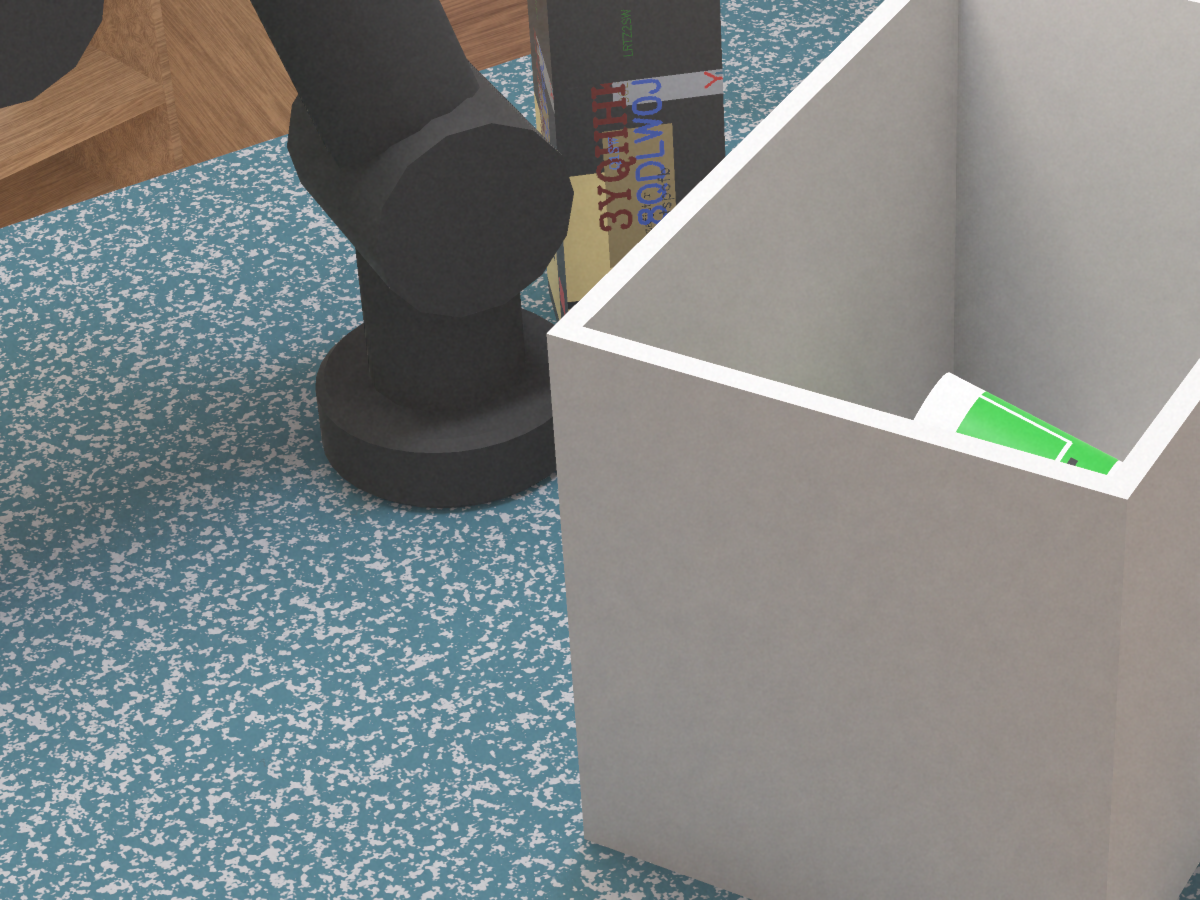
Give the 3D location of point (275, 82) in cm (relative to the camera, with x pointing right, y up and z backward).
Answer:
(-23.9, 27.0, -241.3)

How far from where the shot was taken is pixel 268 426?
4.598 feet

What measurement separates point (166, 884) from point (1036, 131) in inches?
17.33

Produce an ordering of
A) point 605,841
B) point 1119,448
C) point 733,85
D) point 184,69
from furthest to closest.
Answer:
point 184,69 → point 733,85 → point 1119,448 → point 605,841

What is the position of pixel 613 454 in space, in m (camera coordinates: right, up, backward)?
(0.004, -0.001, -1.068)

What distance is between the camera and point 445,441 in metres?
1.327

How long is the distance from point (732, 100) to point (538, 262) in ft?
1.076

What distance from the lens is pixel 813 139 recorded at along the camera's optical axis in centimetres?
117.7

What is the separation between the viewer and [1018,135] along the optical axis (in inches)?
50.45

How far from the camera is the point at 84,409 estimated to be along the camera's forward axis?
1.419 m

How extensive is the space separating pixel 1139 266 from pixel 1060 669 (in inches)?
12.20

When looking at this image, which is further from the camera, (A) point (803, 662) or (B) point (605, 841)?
(B) point (605, 841)

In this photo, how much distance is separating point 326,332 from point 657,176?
18.5 cm

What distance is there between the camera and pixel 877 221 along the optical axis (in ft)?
4.098

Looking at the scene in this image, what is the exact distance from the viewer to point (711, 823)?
1142 millimetres

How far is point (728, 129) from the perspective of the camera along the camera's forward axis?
1.582 metres

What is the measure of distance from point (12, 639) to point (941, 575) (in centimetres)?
43.5

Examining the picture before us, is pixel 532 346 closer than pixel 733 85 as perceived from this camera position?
Yes

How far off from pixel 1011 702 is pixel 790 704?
8.5 centimetres

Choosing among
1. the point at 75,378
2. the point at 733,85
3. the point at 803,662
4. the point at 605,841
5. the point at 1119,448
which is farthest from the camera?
the point at 733,85

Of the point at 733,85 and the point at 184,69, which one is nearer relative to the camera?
the point at 733,85

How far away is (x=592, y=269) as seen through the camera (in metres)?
1.382

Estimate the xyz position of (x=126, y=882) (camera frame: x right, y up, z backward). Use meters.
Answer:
(-0.170, -0.155, -1.177)
